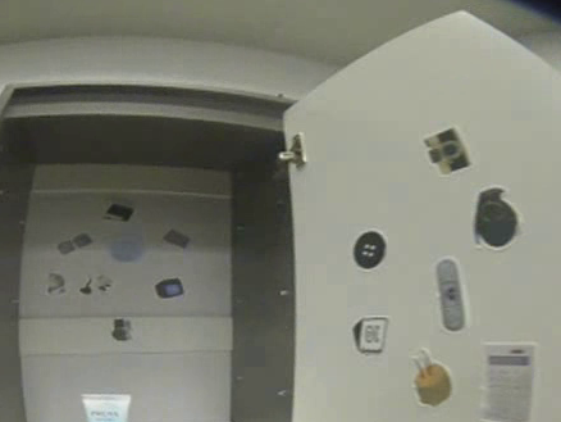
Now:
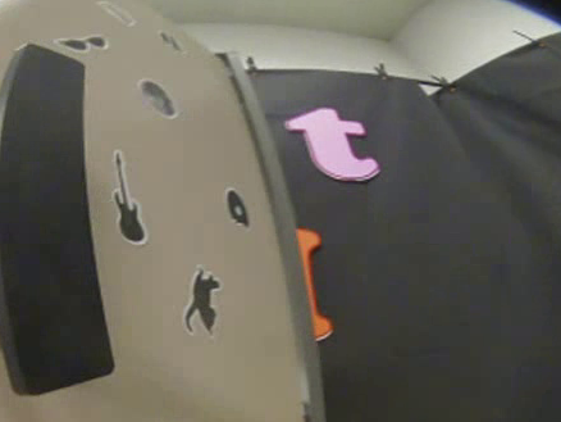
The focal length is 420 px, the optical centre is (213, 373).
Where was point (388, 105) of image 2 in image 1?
hidden
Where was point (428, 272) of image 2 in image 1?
hidden
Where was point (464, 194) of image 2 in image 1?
hidden
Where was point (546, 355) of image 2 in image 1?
out of view
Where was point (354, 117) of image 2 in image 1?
hidden
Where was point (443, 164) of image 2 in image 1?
hidden
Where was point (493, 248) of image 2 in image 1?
hidden
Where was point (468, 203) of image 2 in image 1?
hidden
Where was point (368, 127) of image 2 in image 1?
hidden
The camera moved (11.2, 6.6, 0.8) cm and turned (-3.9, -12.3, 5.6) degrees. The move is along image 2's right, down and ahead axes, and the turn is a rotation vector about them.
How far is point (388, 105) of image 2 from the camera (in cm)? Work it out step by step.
Match in image 1: hidden, so can't triangulate
Depth by eye ≈ 82.2 cm
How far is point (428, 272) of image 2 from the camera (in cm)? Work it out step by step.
Match in image 1: hidden, so can't triangulate
Depth by eye ≈ 88.2 cm
